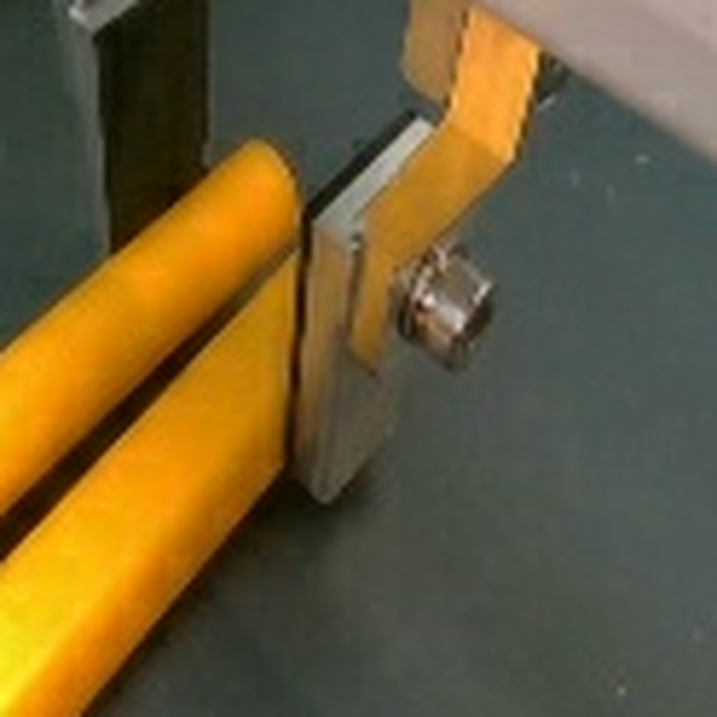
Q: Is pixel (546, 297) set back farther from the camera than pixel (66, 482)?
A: Yes
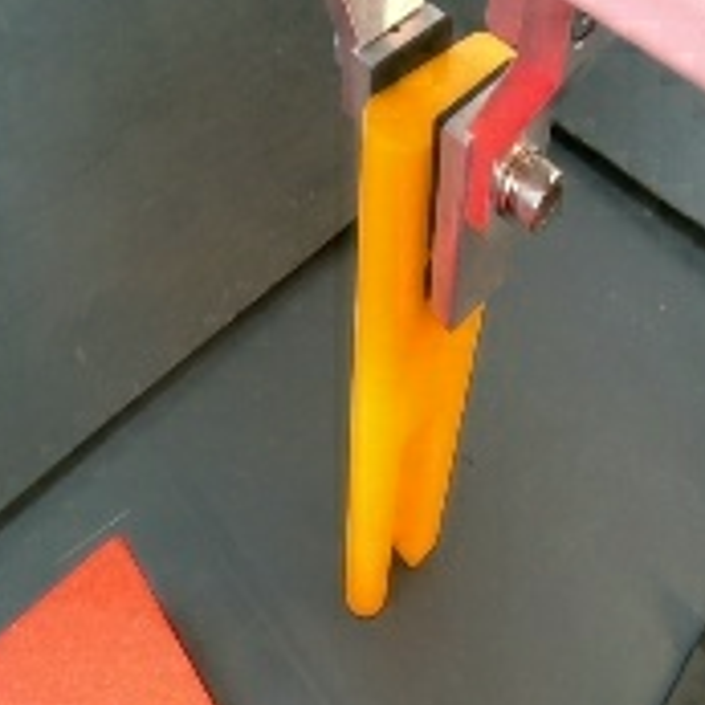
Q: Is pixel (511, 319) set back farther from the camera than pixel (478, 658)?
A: Yes
